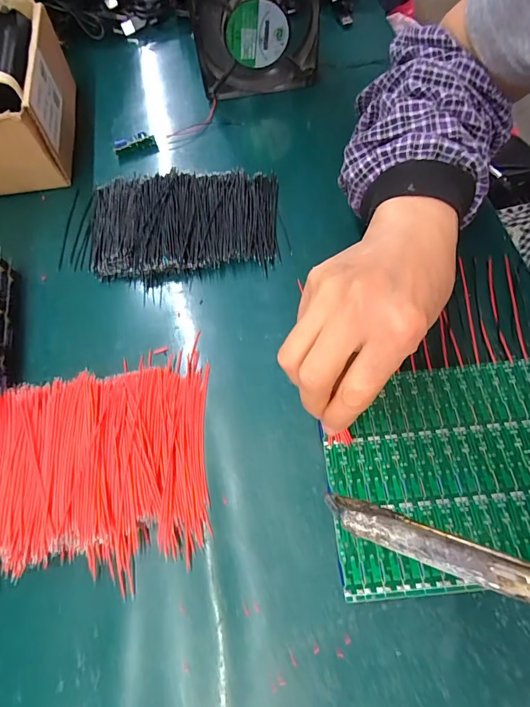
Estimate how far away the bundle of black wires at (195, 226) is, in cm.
35.7
